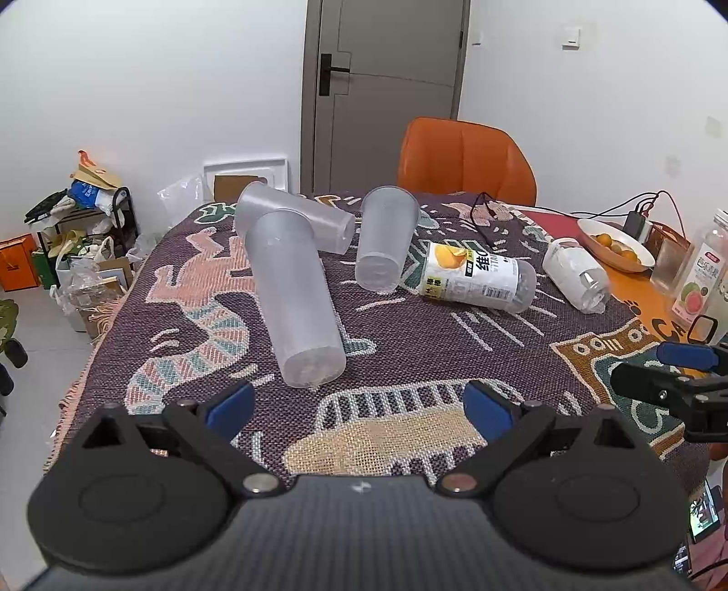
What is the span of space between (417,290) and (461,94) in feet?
5.645

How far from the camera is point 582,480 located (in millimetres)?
52

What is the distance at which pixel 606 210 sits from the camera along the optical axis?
856 mm

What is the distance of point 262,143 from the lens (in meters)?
1.508

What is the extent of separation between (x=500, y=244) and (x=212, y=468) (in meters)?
0.523

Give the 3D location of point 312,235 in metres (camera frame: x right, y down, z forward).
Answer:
(-0.051, -0.072, 0.351)

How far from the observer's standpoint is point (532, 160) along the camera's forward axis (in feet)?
3.851

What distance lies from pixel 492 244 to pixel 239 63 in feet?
4.949

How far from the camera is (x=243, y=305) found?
0.336 meters

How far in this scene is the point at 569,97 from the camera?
0.883m

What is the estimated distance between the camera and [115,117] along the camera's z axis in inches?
46.36

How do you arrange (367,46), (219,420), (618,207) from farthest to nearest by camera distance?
(367,46)
(618,207)
(219,420)

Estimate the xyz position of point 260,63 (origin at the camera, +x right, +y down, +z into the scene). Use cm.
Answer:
(-48.0, -114.9, 126.8)

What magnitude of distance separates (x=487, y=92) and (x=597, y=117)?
0.714 meters

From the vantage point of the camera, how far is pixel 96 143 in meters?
1.214

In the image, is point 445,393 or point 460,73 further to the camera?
point 460,73

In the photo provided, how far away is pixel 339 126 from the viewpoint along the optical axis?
155.3 cm

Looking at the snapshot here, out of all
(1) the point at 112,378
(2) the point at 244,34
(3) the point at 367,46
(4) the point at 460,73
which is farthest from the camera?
(4) the point at 460,73

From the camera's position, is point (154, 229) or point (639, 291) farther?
point (154, 229)

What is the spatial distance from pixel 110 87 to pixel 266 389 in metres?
1.837

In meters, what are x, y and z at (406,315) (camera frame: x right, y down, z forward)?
(0.047, 0.012, 0.345)

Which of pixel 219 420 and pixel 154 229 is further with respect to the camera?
pixel 154 229

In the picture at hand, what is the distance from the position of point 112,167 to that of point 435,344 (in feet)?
6.121
